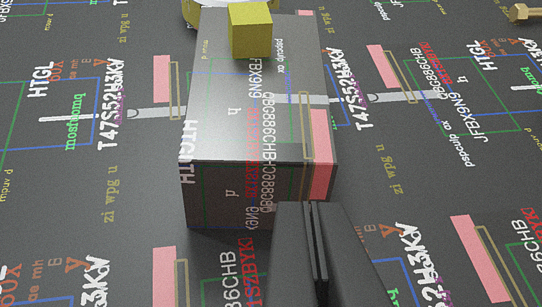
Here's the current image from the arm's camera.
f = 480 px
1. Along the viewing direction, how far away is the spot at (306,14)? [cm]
about 32.8 cm
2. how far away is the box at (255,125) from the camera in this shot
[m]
about 0.253 m
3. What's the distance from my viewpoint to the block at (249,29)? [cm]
about 27.7 cm
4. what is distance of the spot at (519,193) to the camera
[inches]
about 12.2 in
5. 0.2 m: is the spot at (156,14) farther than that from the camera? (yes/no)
yes
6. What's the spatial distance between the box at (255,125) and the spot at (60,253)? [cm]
about 12.8 cm
